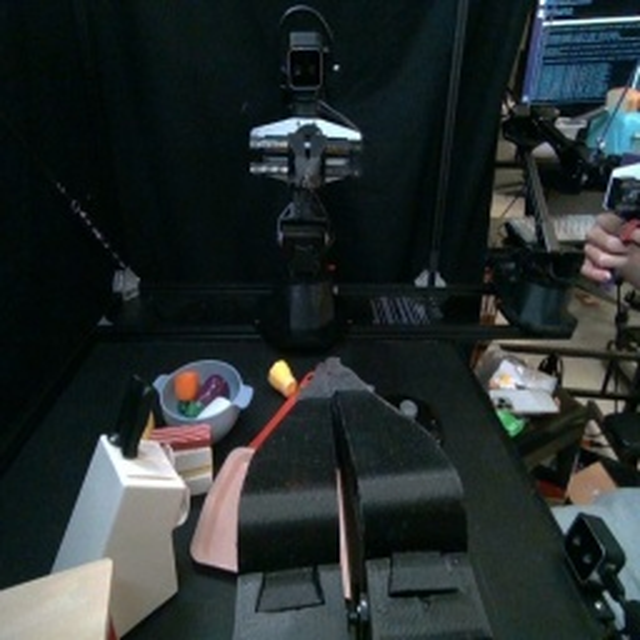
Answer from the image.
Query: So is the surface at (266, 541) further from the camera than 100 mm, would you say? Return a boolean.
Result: false
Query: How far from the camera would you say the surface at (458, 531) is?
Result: 7.1 cm
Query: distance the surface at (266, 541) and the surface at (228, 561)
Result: 0.7 cm
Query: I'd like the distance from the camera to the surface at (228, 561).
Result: 6.9 cm
